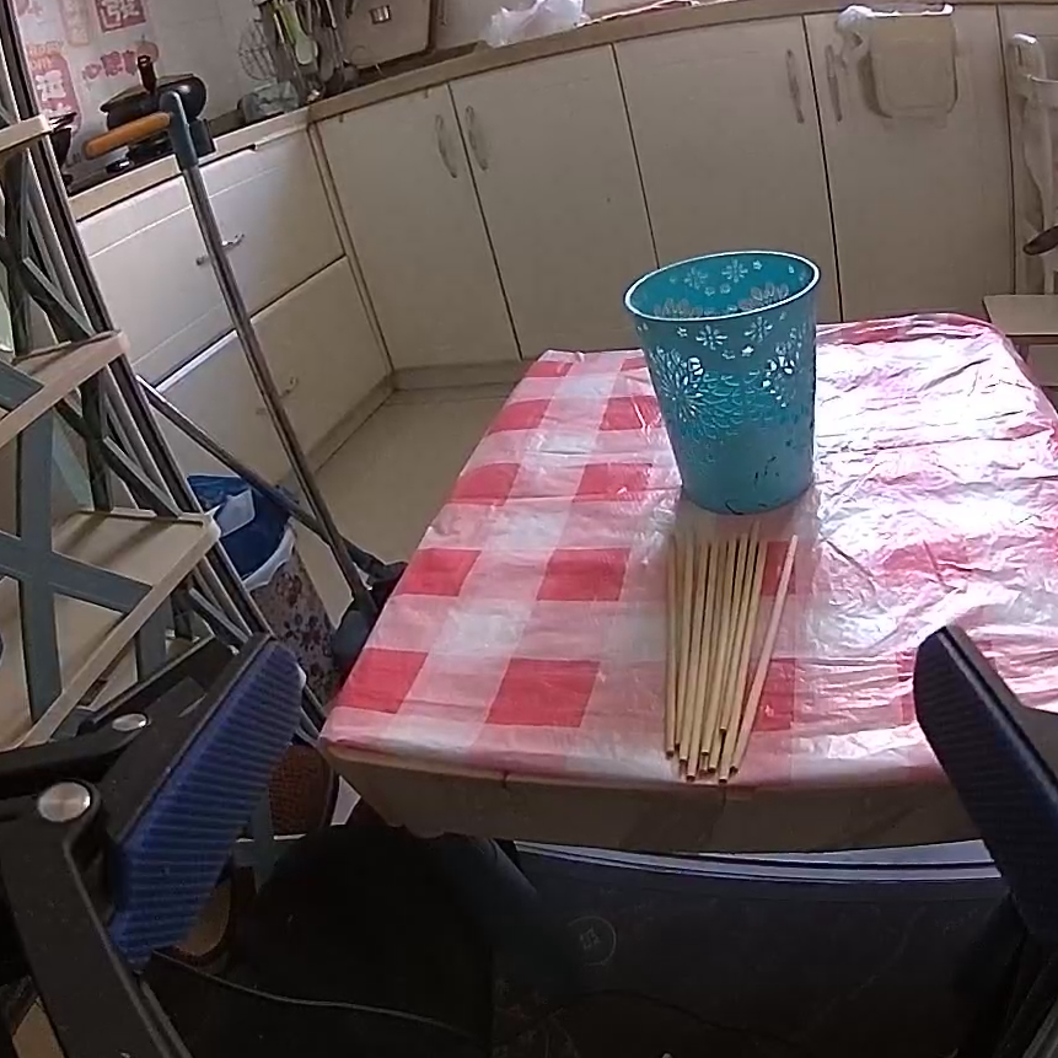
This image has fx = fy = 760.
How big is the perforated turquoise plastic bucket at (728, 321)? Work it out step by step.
Actual size ≈ 19.4 cm
Opposite edges: (722, 253), (722, 511)
Size in the image = 511 - 253 = 258 px
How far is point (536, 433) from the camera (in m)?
0.696
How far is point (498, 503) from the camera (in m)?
0.608
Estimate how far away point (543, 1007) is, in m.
0.575
